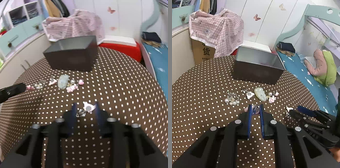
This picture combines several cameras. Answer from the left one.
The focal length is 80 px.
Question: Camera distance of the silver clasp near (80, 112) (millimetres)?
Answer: About 142 millimetres

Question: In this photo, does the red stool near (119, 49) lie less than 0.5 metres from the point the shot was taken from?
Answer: No

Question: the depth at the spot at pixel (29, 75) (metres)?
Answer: About 0.278 metres

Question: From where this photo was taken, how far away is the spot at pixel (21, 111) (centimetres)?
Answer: About 16.9 centimetres

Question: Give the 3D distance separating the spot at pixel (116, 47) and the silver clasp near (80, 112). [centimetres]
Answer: About 118.9 centimetres

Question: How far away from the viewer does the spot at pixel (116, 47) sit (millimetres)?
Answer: About 1036 millimetres

